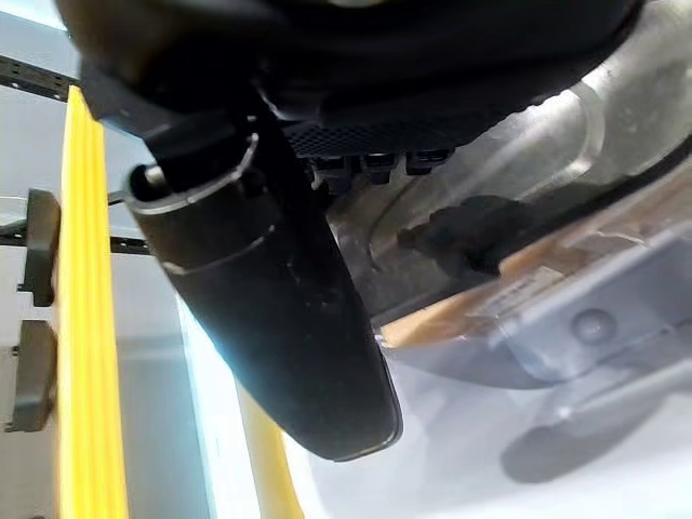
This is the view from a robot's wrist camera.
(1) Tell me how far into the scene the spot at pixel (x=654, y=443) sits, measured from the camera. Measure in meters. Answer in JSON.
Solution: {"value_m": 0.141}
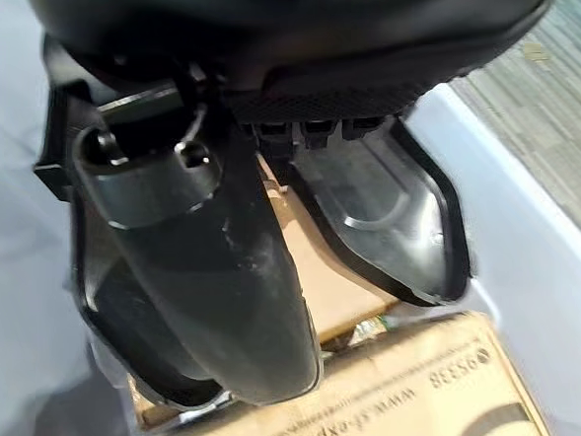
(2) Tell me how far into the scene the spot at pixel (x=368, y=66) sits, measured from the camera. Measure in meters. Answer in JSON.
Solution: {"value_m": 0.054}
